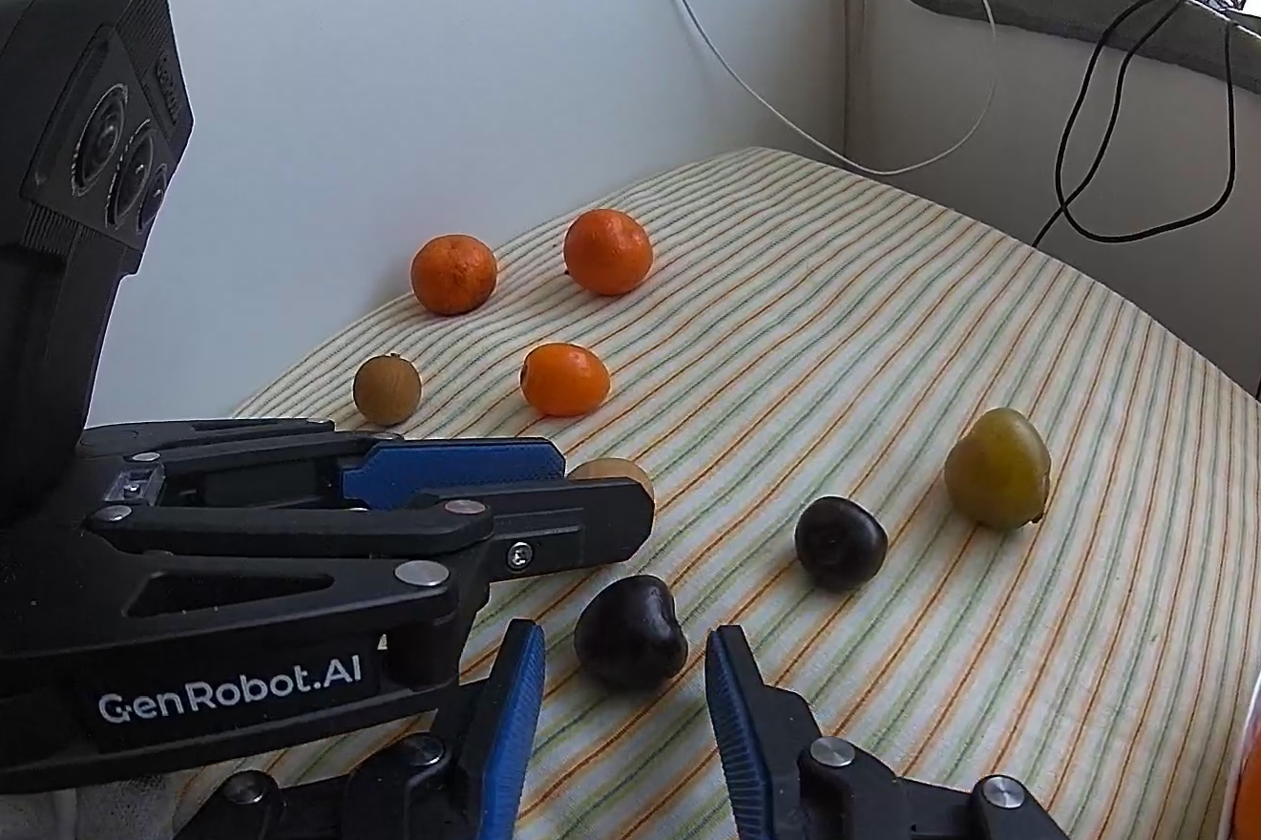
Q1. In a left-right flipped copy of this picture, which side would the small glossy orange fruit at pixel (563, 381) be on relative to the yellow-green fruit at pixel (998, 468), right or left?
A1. right

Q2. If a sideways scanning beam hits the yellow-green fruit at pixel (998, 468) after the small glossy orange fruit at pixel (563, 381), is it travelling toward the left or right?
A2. right

